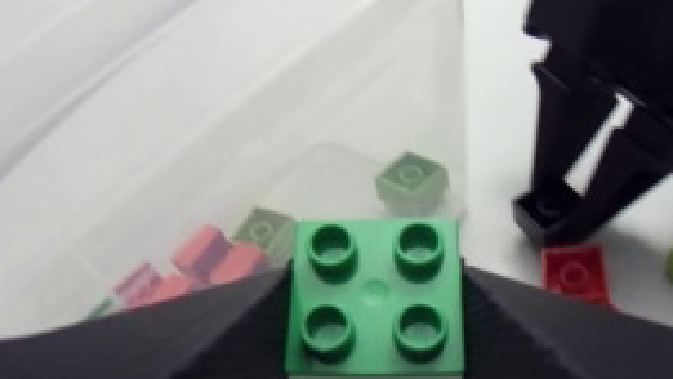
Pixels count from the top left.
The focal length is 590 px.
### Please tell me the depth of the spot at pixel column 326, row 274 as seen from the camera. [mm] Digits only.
102

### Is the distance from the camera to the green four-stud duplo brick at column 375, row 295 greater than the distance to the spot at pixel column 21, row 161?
No

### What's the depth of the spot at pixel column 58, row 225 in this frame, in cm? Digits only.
31.2

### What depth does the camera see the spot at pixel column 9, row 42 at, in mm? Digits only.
527

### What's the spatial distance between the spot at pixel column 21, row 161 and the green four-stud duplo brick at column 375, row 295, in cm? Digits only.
26.2

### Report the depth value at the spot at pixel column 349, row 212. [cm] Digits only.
25.4

